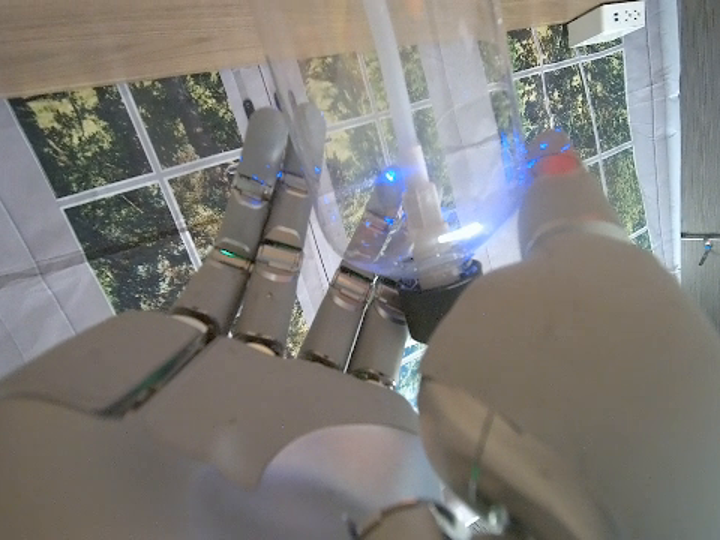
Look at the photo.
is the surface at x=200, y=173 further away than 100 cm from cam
Nope.
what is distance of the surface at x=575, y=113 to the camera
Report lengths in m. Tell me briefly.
From where the picture was taken, the surface at x=575, y=113 is about 0.722 m away.
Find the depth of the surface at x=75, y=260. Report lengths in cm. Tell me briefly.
In camera coordinates, the surface at x=75, y=260 has a depth of 43.0 cm.
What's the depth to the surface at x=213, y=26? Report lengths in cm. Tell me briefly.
The camera sees the surface at x=213, y=26 at a depth of 36.3 cm.
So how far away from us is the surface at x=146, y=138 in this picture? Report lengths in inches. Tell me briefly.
The surface at x=146, y=138 has a depth from the camera of 17.6 in.
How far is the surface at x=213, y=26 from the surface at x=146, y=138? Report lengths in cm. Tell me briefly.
The surface at x=213, y=26 and the surface at x=146, y=138 are 17.0 cm apart.
